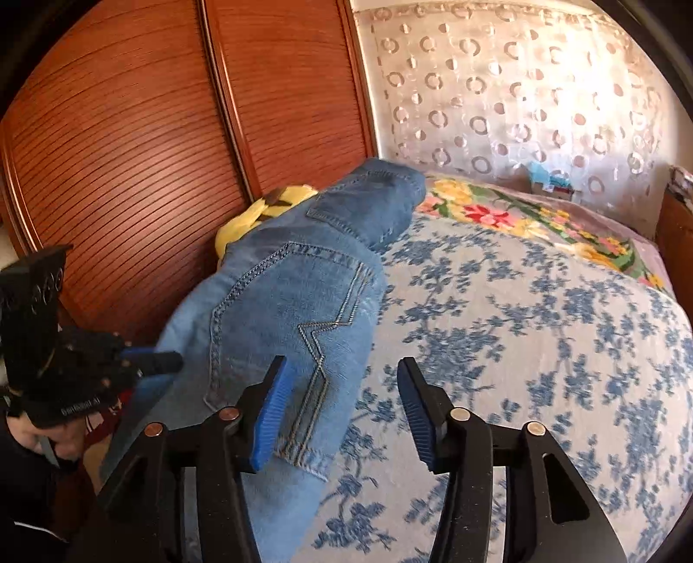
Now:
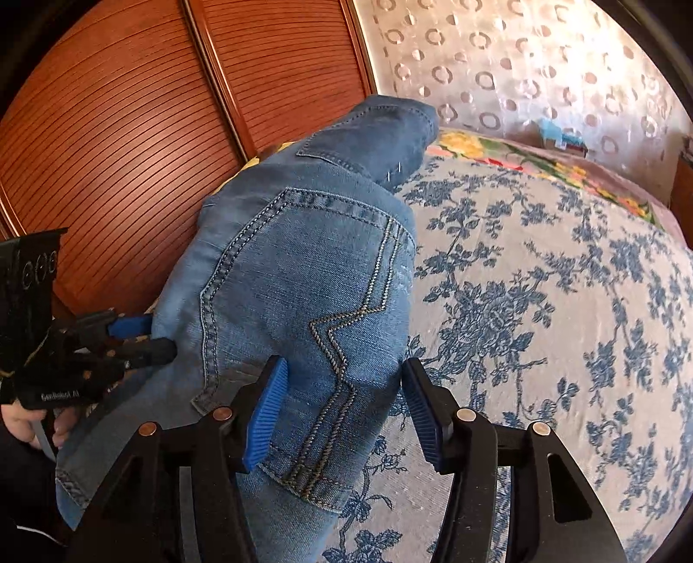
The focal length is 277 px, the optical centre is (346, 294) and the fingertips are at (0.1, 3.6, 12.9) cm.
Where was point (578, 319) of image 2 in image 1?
[524, 355]
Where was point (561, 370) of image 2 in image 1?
[505, 392]
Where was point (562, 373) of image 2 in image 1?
[506, 395]
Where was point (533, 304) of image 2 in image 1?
[487, 345]
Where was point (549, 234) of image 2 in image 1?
[510, 287]
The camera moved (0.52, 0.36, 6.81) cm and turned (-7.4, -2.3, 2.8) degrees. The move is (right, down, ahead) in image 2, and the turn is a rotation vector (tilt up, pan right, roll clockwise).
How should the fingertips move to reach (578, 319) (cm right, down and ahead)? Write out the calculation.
Match in image 1: (524, 355)
Lens distortion: too large to triangulate
Depth ≈ 17.1 cm
Right of the camera ≈ 19.6 cm
Down from the camera ≈ 2.1 cm
Offset = (right, down, depth) - fingertips = (19.6, 2.1, 17.1) - (0.1, 3.6, 12.9) = (19.5, -1.5, 4.2) cm
Between the fingers? no
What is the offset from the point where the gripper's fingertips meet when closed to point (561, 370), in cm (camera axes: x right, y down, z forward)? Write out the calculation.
Match in image 1: (505, 392)
Lens distortion: too large to triangulate
Depth ≈ 15.2 cm
Right of the camera ≈ 15.8 cm
Down from the camera ≈ 5.6 cm
Offset = (right, down, depth) - fingertips = (15.8, 5.6, 15.2) - (0.1, 3.6, 12.9) = (15.7, 2.0, 2.3) cm
Between the fingers? no
